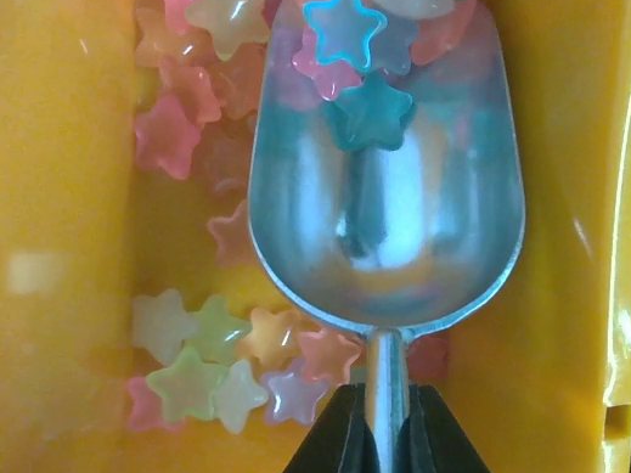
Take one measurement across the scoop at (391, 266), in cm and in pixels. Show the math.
Actual size ≈ 5.5 cm
Opposite edges: (263, 262), (511, 270)
Size in pixels = sqrt((511 - 263)^2 + (270 - 262)^2) = 248 px
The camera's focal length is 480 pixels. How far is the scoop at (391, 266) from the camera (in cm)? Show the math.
Distance = focal length * actual size / size in pixels = 480 * 5.5 / 248 = 10.6 cm
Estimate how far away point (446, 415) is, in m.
0.078
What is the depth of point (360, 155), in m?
0.128
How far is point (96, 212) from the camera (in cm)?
11.0
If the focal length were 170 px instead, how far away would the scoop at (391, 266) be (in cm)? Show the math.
Distance = focal length * actual size / size in pixels = 170 * 5.5 / 248 = 3.8 cm
